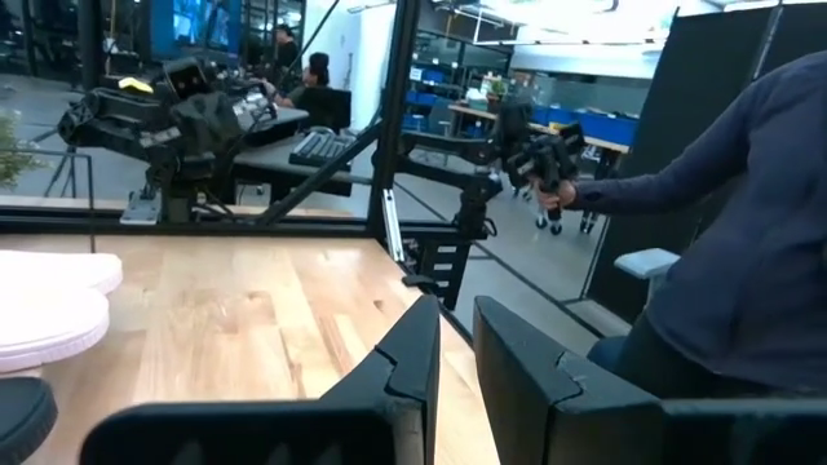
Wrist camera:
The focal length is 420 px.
Straight-line range from the fingertips to the black slide at (27,399): 306 millimeters.
Viewed through the wrist-mounted camera, the pale pink slide at (53,318) is displaced vertically from the gripper's boresight by 125 millimeters down.
The side offset from the fingertips to the pale pink slide at (53,318) works out to 312 millimeters left.
